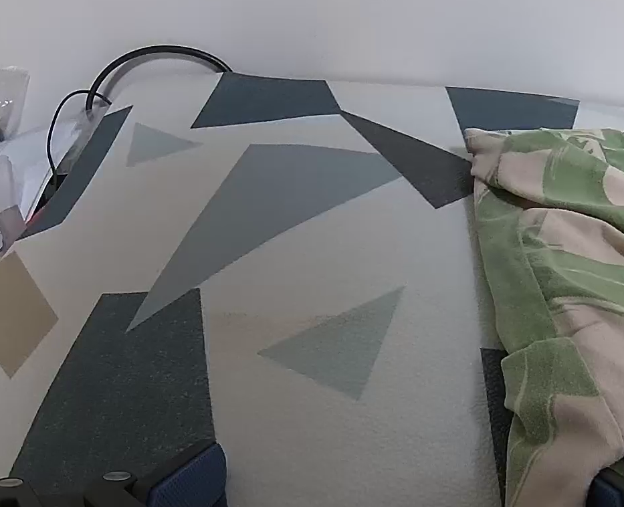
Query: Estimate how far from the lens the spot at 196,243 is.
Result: That's 25.0 centimeters.
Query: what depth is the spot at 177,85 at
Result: It's 38.9 centimeters away.
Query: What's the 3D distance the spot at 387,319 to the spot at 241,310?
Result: Approximately 6.2 centimeters.
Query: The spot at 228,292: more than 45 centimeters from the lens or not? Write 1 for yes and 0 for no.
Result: 0
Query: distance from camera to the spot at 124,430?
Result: Roughly 17.0 centimeters from the viewpoint.
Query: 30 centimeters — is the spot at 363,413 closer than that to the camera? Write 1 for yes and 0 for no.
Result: 1
